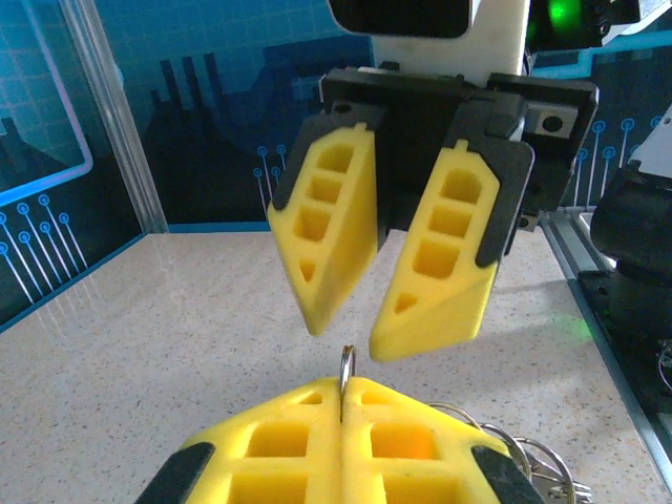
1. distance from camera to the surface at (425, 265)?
Depth: 115 mm.
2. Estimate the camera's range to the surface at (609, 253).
About 347 mm.
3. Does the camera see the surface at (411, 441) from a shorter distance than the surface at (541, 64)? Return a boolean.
True
